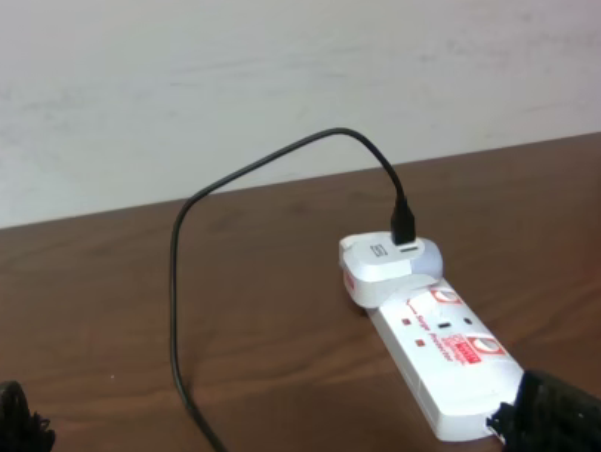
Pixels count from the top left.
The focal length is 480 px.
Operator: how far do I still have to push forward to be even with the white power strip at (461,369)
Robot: Something like 0.16 m.
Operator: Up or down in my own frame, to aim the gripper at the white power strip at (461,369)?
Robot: You'd move down.
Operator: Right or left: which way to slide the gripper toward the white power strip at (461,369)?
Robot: Right, no doubt.
